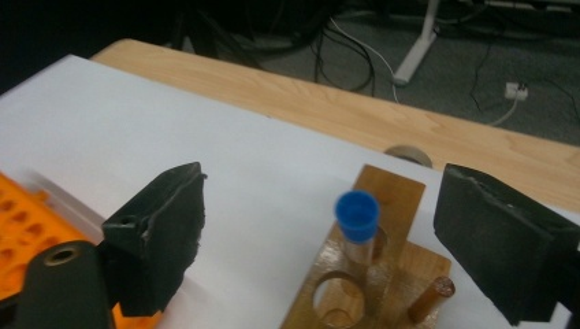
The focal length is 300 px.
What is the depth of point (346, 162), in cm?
28.2
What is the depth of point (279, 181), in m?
0.278
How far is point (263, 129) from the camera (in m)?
0.324
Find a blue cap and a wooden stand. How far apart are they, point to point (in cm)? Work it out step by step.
Blue cap: at (357, 204), depth ≈ 11.1 cm
Wooden stand: at (379, 287), depth ≈ 12.9 cm
Difference across the image ≈ 4.1 cm
Depth difference = 12.9 - 11.1 = 1.8 cm
Distance = sqrt(difference across the image^2 + depth difference^2) = sqrt(4.1^2 + 1.8^2) = 4.5 cm
